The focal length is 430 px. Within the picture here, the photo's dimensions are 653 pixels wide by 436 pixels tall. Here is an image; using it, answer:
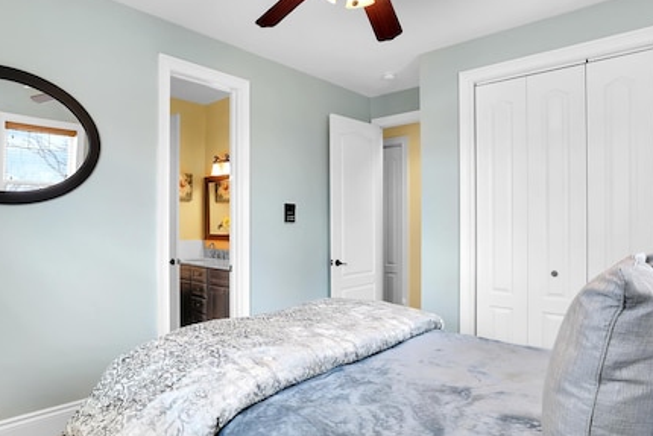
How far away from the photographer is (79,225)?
2484mm

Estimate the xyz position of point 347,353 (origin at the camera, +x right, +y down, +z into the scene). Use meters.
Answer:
(0.07, 0.50, 1.58)

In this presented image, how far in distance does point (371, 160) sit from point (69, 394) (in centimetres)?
326

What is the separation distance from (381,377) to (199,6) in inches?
98.6

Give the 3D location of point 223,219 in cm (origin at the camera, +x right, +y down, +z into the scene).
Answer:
(-117, 2, 488)

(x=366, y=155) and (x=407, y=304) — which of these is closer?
(x=366, y=155)

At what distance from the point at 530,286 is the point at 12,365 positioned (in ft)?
10.6

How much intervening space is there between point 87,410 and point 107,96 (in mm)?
1936

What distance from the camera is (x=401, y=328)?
1888 mm

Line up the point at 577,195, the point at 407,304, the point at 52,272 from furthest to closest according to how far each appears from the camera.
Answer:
the point at 407,304, the point at 577,195, the point at 52,272

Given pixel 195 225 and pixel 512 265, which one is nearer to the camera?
pixel 512 265

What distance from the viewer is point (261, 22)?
2.20 m

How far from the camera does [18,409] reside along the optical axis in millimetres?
2230

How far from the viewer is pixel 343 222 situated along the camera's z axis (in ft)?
13.7

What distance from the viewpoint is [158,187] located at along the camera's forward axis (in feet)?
9.34

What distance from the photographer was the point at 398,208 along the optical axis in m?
5.38

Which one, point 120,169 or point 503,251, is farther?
point 503,251

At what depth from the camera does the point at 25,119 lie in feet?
7.47

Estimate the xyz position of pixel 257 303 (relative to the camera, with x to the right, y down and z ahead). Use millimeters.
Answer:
(-565, 692, 3460)

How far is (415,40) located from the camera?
10.9 feet

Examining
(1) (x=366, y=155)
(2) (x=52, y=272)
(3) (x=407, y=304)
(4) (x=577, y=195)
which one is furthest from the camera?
(3) (x=407, y=304)

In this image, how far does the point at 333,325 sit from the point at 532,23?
261cm

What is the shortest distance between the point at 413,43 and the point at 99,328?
2.97 meters
